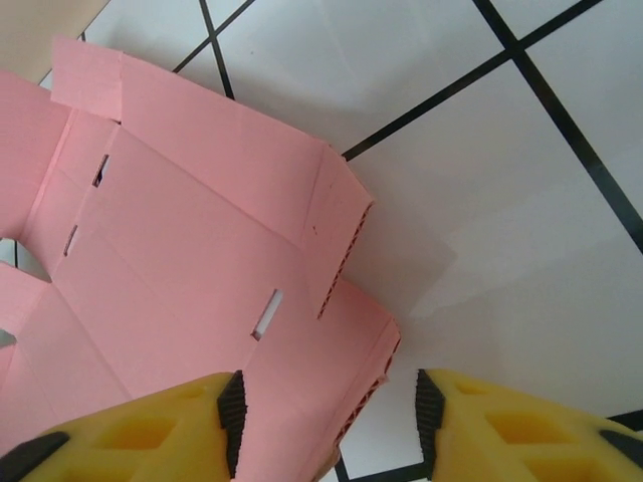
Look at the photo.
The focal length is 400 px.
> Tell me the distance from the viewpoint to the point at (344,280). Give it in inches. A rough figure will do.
approximately 5 inches
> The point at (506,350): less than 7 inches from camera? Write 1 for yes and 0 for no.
1
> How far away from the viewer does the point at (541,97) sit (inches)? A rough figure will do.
approximately 4 inches
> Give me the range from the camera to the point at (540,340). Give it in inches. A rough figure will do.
approximately 4 inches
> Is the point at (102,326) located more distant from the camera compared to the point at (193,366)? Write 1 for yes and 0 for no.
1
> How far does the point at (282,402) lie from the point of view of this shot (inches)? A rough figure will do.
approximately 5 inches
